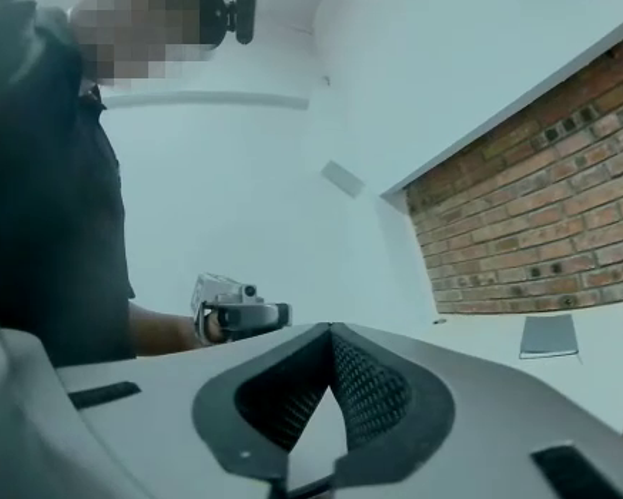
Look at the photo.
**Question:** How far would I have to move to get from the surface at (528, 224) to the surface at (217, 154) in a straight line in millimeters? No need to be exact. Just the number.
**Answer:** 1386

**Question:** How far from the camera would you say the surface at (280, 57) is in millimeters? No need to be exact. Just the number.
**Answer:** 1177

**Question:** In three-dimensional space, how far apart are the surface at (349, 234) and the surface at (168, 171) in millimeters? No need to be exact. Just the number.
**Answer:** 979

